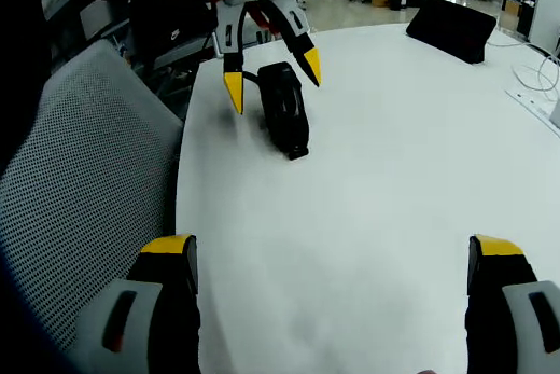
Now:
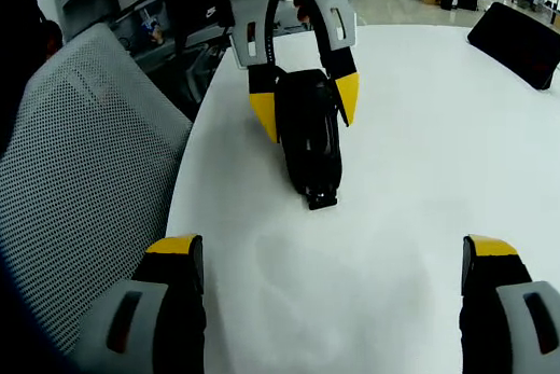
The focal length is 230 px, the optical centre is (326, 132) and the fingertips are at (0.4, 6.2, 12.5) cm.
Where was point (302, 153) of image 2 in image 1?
[278, 118]
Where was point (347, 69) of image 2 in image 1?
[308, 46]
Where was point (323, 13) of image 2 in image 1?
[285, 14]
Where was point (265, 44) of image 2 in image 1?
[237, 40]
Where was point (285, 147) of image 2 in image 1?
[266, 114]
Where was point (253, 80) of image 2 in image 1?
[227, 67]
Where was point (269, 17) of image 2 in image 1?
[240, 23]
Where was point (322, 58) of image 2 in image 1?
[288, 44]
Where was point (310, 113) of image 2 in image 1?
[280, 92]
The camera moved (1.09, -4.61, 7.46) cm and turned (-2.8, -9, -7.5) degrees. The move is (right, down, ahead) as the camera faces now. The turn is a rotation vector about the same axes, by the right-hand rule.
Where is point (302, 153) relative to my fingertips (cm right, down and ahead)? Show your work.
In image 1: (278, 118)
Lens distortion: small
Corrected for the turn = (278, 118) rotated by (2.8, 9, 7.5) degrees = (317, 103)
Disparity in y = 103 − 153 = -50 px
Pixels from centre = 103 − 132 = -29 px
Depth = (focal length × move down − pixels from centre × move ahead) / disparity = (230 × (-4.61) − (-29) × 7.46) / (-50) = (-1060.3 − (-216.34)) / (-50) = -843.96 / (-50) = 16.9 cm
Right of the camera = (x − centre x) × depth / focal length = (302 − 326) × 16.9 / 230 = -1.8 cm
Down from the camera = (y − centre y) × depth / focal length = (153 − 132) × 16.9 / 230 = 1.5 cm
Offset = (right, down, depth) − fingertips = (-1.8, 1.5, 16.9) − (0.4, 6.2, 12.5) = (-2.2, -4.7, 4.4) cm
Between the fingers? no
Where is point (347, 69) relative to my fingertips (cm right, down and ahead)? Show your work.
In image 1: (308, 46)
Lens distortion: too large to triangulate
Depth ≈ 18.0 cm
Right of the camera ≈ 1.7 cm
Down from the camera ≈ -5.1 cm
Offset = (right, down, depth) − fingertips = (1.7, -5.1, 18.0) − (0.4, 6.2, 12.5) = (1.3, -11.3, 5.5) cm
Between the fingers? no
